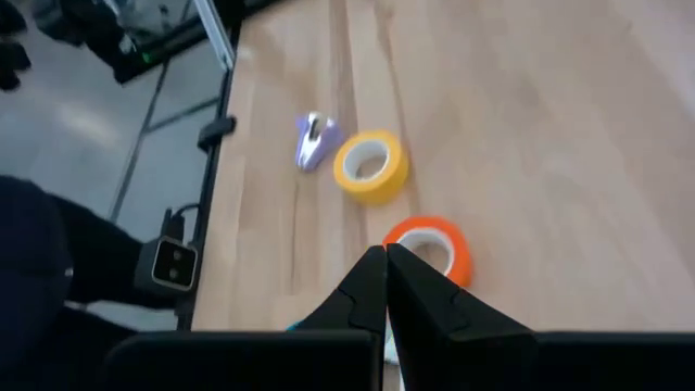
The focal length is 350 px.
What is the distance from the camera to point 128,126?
2.419 meters

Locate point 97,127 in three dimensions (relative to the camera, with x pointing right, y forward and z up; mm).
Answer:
(-1895, 2614, 522)

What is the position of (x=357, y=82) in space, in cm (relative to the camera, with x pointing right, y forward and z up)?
(1.0, 38.3, 12.6)

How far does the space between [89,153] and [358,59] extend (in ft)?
9.151

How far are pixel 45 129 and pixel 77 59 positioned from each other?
0.865 metres

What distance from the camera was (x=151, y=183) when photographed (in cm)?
199.5

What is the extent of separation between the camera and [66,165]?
253.2 centimetres

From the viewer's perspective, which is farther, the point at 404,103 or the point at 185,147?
the point at 185,147

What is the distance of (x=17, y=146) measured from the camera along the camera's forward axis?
3015mm

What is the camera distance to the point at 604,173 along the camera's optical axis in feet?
0.774

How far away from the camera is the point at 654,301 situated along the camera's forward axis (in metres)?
0.195

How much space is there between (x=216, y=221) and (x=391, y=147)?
0.684 ft

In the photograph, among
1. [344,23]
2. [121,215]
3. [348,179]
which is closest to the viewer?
[348,179]

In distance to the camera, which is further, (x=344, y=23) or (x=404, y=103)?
(x=344, y=23)

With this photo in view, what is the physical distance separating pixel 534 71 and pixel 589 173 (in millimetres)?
106

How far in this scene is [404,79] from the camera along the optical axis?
35.4 cm

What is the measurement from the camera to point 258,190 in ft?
1.220

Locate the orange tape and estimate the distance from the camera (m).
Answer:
[432, 249], 0.262 m
